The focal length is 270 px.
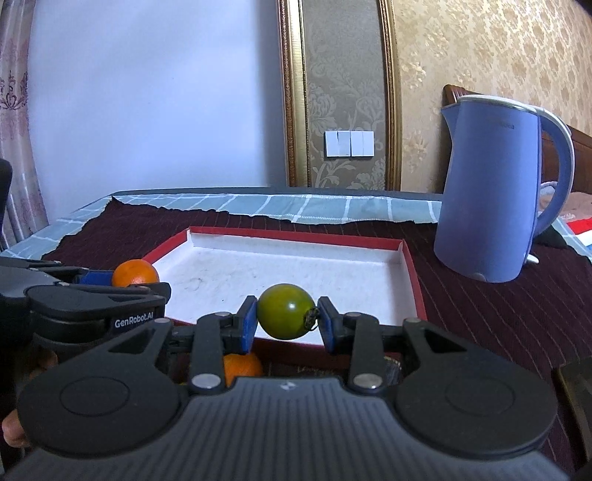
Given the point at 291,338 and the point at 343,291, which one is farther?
the point at 343,291

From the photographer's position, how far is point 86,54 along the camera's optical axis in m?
0.789

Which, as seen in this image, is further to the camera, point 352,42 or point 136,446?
point 352,42

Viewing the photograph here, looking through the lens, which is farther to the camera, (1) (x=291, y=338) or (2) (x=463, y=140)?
(2) (x=463, y=140)

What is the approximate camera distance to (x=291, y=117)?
33.53 inches

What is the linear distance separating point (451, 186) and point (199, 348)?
369mm

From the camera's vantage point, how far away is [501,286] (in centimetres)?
27.3

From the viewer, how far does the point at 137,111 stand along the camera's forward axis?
3.023 ft

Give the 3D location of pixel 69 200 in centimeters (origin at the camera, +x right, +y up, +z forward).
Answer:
(-106.3, 16.8, 103.9)

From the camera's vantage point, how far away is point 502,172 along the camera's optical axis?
248 millimetres

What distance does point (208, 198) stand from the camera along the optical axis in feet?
2.251

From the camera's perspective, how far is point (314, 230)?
46.3cm

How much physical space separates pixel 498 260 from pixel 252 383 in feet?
1.165

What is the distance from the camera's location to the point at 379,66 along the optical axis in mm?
803

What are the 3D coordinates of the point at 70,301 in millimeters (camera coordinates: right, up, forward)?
(-103, -32, 99)

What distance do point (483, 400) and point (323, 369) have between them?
0.179 m

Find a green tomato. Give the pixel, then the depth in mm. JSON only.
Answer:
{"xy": [286, 312], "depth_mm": 128}

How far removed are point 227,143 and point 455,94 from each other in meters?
0.917
